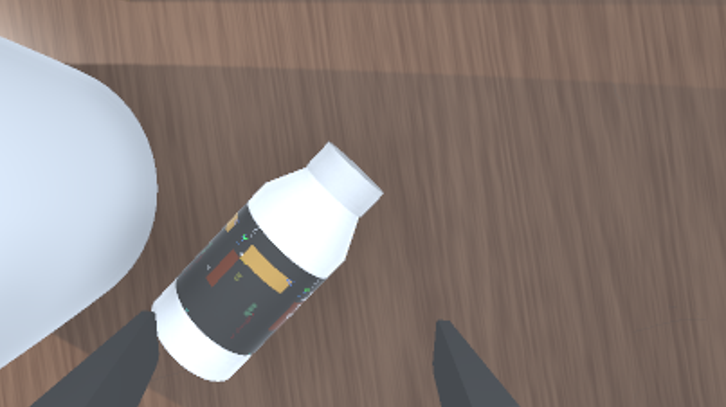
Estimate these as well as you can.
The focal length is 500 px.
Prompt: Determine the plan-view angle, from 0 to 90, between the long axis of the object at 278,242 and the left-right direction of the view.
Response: 46 degrees

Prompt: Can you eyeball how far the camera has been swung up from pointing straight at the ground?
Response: 6 degrees

